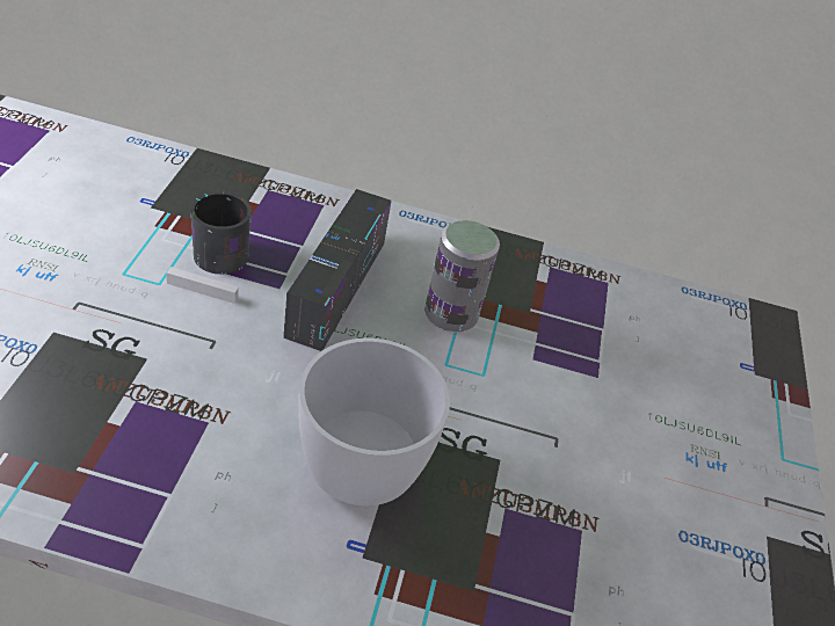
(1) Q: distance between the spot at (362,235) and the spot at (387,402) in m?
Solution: 0.217
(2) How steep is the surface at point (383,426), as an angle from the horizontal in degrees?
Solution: 0
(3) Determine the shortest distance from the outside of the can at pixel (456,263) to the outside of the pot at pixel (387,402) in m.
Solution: 0.139
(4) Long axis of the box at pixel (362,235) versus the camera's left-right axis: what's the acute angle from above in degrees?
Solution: 72
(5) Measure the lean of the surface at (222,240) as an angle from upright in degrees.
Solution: 2
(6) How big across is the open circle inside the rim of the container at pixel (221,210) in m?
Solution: 0.060
